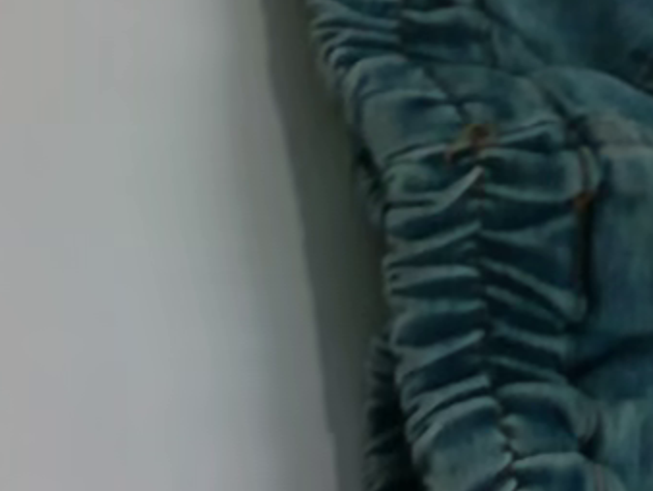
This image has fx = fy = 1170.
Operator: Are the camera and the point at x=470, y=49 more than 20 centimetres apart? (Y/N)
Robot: Y
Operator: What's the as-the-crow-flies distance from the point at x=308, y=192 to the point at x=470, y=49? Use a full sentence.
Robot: The real-world distance between the point at x=308, y=192 and the point at x=470, y=49 is approximately 5.0 centimetres.
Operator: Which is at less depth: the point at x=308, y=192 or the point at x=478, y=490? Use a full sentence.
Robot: Of the point at x=308, y=192 and the point at x=478, y=490, the lower depth value goes to the point at x=478, y=490.
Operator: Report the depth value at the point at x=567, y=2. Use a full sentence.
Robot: The point at x=567, y=2 appears at a camera distance of 28.0 centimetres.
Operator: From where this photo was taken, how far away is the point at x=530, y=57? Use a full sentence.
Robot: The point at x=530, y=57 lies at roughly 27.4 centimetres from the camera.
